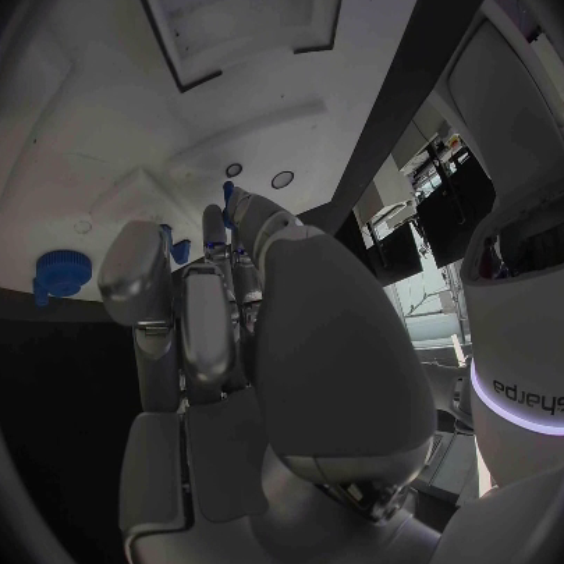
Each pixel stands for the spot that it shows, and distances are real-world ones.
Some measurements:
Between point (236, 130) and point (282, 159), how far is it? Approx. 0.048 m
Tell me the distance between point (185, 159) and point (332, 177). Approx. 0.169 m
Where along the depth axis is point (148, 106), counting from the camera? Approx. 0.061 m
